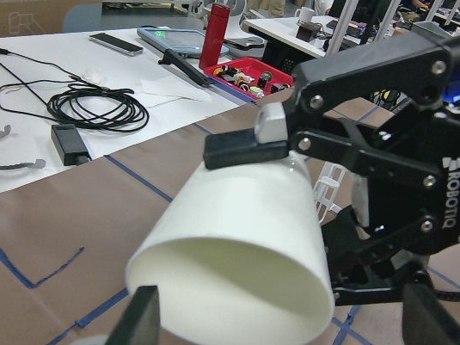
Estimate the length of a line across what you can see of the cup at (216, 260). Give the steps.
Physical span ≈ 10.1 cm
Endpoints: (125, 276), (323, 243)
Apparent span = sqrt((323 - 125)^2 + (276 - 243)^2) = 201 px
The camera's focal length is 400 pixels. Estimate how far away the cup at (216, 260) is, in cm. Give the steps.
Distance = focal length * physical span / apparent span = 400 * 10.1 / 201 = 20.1 cm
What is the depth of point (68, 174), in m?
0.590
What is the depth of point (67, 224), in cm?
51.6
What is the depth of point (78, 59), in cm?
105.4
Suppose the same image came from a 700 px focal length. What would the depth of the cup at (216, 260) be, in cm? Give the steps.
Distance = focal length * physical span / apparent span = 700 * 10.1 / 201 = 35.2 cm
